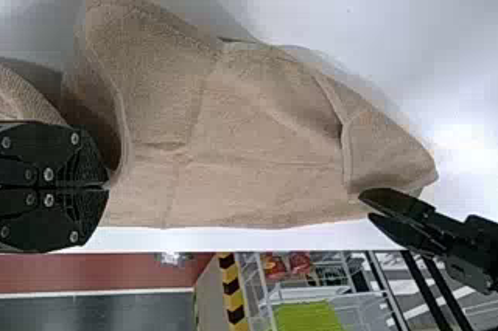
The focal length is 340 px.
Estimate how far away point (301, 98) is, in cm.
35.6
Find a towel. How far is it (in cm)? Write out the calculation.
Location: (246, 145)
Opposite edges: (63, 114), (383, 114)
Size in the image = 383 - 63 = 320 px
Real size: about 34.3 cm
Distance from the camera = focal length * real size / size in the image = 340 * 34.3 / 320 = 36.4 cm
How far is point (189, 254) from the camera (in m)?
2.260
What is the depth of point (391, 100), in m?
0.383
